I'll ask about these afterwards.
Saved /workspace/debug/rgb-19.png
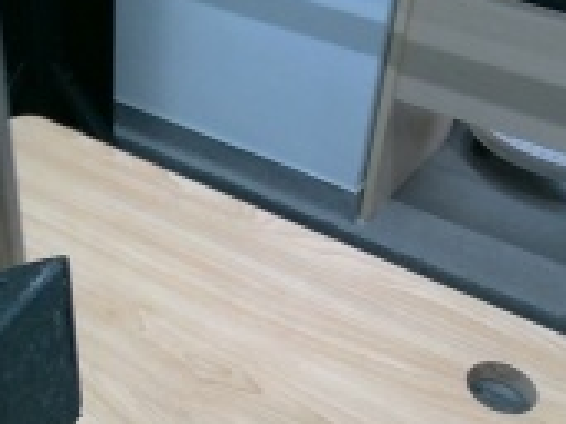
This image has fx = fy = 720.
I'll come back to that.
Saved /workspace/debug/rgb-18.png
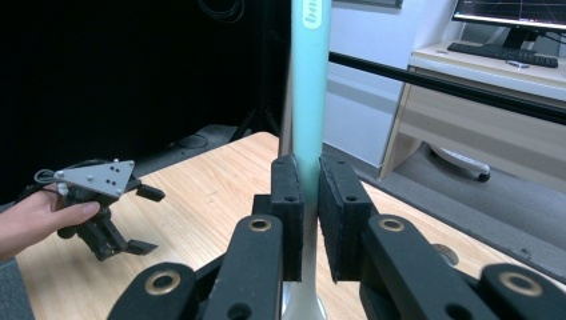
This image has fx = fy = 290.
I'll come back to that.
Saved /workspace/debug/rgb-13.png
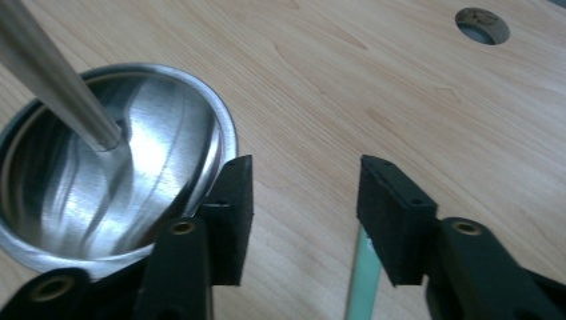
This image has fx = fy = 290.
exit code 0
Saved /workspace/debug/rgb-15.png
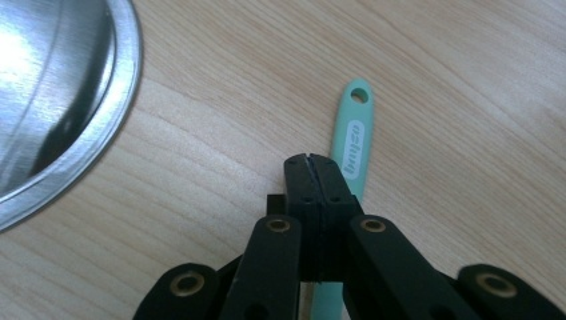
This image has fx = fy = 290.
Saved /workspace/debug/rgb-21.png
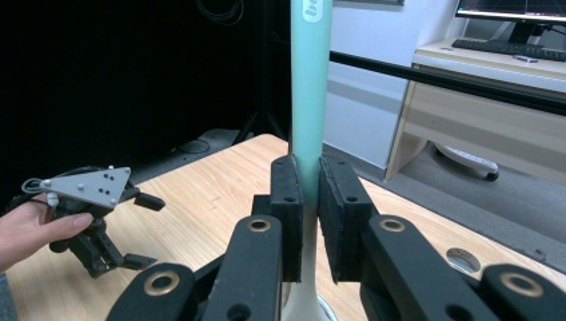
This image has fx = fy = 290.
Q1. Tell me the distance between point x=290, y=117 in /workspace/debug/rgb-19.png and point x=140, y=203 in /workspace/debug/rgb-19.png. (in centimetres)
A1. ~113.3 cm

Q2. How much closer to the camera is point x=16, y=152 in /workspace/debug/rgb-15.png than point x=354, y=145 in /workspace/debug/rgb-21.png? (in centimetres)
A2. 166.8 cm

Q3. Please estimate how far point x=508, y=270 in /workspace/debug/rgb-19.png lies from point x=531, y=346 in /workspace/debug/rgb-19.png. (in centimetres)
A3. ~114.1 cm

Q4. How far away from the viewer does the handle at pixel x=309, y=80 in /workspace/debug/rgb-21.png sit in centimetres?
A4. ~8.9 cm

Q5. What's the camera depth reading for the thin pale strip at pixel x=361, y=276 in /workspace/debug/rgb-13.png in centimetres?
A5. ~16.1 cm

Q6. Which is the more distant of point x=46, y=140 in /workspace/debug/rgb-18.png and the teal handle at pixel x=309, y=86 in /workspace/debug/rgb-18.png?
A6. point x=46, y=140 in /workspace/debug/rgb-18.png

